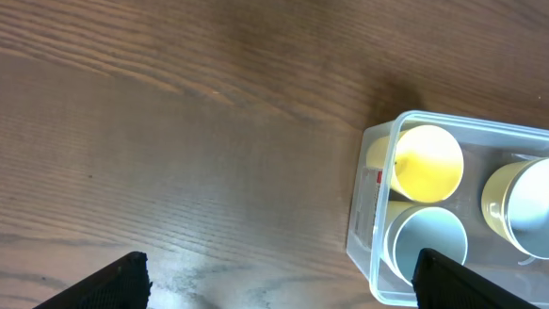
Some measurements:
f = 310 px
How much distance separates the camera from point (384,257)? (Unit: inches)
11.3 in.
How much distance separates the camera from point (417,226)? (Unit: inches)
12.1 in.
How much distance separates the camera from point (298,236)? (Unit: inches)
14.7 in.
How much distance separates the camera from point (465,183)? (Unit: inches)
15.8 in.
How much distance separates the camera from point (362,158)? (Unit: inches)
14.2 in.
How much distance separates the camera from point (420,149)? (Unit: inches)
13.1 in.
